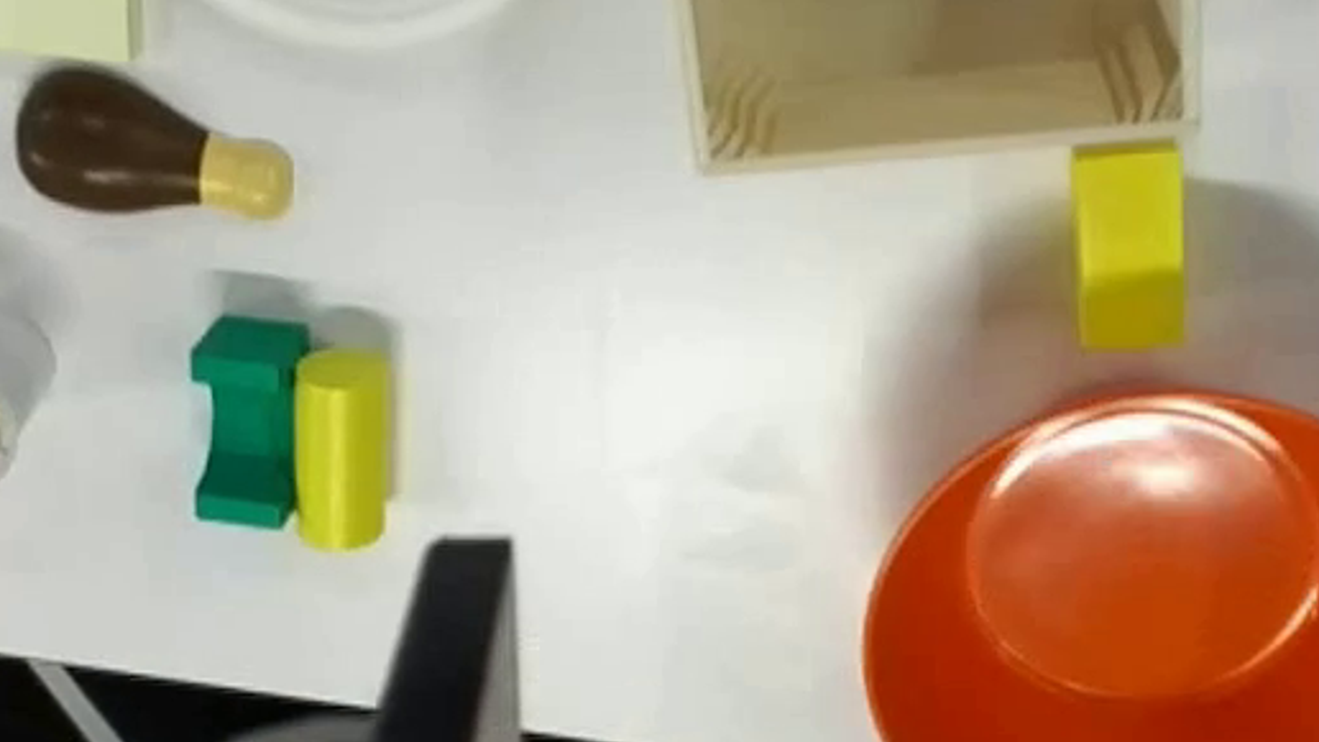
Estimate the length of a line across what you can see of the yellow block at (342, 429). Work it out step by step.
Physical span ≈ 6.7 cm
Opposite edges: (342, 351), (342, 548)
Apparent span = 548 − 351 = 197 px
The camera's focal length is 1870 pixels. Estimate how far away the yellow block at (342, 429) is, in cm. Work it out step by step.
Distance from the camera = focal length × physical span / apparent span = 1870 × 6.7 / 197 = 63.6 cm
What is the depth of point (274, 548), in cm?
66.4
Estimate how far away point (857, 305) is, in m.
0.591
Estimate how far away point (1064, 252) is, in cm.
57.2
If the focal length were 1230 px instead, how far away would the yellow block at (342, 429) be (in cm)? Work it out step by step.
Distance from the camera = focal length × physical span / apparent span = 1230 × 6.7 / 197 = 41.8 cm
